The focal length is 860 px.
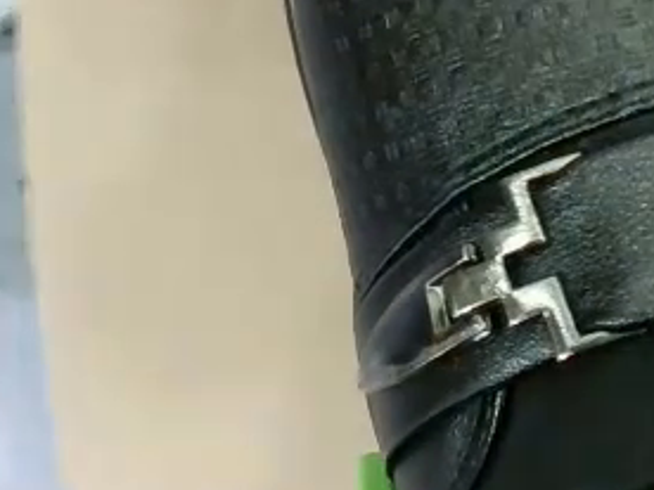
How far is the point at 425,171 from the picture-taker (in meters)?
0.111

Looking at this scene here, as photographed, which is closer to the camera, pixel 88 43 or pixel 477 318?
pixel 477 318

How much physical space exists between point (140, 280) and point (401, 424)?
0.276 m

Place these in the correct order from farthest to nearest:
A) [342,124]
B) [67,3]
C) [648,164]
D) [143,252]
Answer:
[143,252], [67,3], [342,124], [648,164]

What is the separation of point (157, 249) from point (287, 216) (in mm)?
59

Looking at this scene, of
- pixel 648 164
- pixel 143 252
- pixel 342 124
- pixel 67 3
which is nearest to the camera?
pixel 648 164

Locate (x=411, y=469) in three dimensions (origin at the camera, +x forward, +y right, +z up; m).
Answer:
(0.112, 0.011, -0.030)

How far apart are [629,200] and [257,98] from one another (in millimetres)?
264

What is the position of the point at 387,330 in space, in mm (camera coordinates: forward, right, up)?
(115, 8, -11)

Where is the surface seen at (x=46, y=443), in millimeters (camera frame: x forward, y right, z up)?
(1478, -509, -360)

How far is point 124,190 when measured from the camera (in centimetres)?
35.8

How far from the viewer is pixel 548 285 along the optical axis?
0.314 feet

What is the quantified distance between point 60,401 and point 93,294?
0.200 ft

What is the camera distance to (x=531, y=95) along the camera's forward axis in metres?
0.101

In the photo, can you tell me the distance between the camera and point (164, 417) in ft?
1.299

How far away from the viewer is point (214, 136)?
35.0 centimetres

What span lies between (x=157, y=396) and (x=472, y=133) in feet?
1.030

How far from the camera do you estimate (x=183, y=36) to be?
0.335 meters

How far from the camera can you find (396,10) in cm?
11.4

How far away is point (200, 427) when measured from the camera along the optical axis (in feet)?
1.302

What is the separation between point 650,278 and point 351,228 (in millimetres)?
49

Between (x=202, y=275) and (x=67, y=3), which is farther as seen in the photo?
(x=202, y=275)

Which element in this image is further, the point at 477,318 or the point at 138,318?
the point at 138,318
